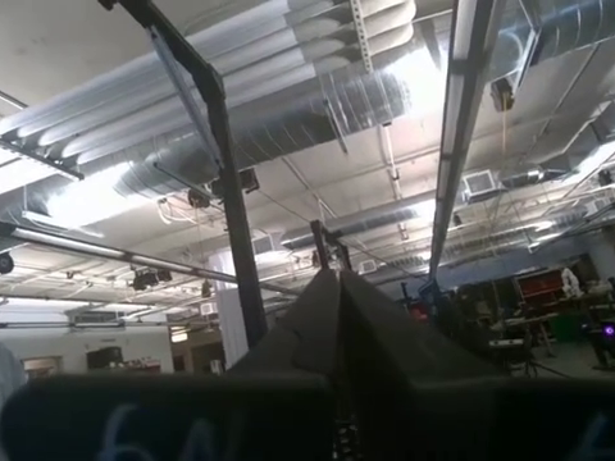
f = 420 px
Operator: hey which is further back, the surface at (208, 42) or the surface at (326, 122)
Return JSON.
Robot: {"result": "surface at (326, 122)"}
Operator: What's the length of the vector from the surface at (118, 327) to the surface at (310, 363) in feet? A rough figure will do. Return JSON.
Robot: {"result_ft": 18}
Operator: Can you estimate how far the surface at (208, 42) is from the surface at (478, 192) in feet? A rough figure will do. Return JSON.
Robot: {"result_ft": 12}
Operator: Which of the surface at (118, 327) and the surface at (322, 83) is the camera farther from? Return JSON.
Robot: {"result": "surface at (118, 327)"}
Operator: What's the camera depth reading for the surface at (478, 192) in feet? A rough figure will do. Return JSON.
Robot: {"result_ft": 16}
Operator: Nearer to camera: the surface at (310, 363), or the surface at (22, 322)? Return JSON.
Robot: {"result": "surface at (310, 363)"}
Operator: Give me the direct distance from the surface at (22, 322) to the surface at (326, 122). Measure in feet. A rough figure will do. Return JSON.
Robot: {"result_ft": 14}
